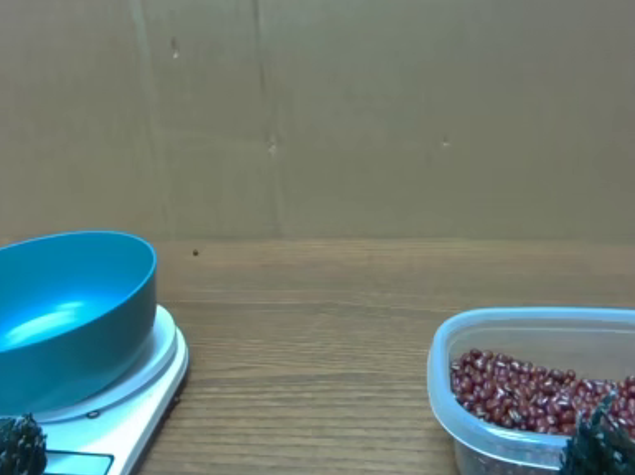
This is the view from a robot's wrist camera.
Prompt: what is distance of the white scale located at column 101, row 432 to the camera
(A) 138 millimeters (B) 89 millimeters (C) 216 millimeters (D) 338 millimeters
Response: D

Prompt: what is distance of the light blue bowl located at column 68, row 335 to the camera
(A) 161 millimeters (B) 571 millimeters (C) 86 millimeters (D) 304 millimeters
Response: D

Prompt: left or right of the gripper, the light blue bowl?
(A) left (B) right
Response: A

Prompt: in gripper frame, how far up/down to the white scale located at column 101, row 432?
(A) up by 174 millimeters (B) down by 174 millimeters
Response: B

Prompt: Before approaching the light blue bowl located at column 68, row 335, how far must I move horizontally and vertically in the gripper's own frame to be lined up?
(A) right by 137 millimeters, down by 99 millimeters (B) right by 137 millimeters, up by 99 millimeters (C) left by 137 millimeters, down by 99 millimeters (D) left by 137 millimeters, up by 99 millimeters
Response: C

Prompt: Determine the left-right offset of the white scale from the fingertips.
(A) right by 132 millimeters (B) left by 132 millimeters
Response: B

